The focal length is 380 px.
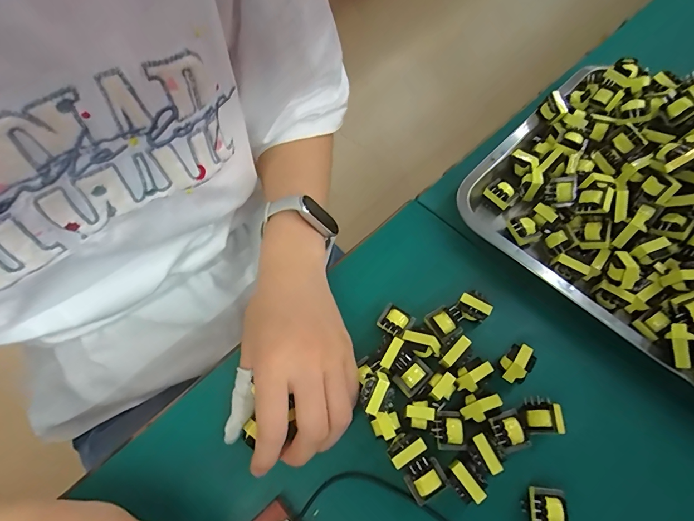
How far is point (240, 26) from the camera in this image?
0.267 m

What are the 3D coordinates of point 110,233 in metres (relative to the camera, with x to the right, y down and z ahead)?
(-0.172, -0.019, 0.280)

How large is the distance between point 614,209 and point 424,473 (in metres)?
0.243

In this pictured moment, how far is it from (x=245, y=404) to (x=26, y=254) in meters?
0.167

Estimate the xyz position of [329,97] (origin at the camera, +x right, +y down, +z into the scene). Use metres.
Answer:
(-0.017, -0.159, 0.374)

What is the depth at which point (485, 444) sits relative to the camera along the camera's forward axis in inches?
9.87

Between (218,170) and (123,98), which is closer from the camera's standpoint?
(123,98)

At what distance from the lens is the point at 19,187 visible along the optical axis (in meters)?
0.220

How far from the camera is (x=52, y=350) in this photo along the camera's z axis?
1.233 feet

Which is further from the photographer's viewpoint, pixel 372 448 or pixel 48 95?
pixel 372 448

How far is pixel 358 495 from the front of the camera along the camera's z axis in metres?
0.261

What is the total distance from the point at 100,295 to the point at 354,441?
237 millimetres

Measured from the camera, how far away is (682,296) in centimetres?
26.9

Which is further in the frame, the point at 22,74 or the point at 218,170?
the point at 218,170

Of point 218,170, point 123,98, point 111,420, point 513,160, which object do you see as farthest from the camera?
point 111,420

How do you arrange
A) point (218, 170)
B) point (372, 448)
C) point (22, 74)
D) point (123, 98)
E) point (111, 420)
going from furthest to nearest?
point (111, 420) → point (218, 170) → point (372, 448) → point (123, 98) → point (22, 74)

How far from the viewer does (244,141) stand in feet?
1.068

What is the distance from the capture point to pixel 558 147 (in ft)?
1.097

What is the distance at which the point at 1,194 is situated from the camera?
0.216m

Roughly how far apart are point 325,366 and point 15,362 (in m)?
0.940

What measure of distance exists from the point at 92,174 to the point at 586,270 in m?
0.358

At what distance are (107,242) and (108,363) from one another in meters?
0.164

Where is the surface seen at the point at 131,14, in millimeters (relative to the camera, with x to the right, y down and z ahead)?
(-113, -129, 203)
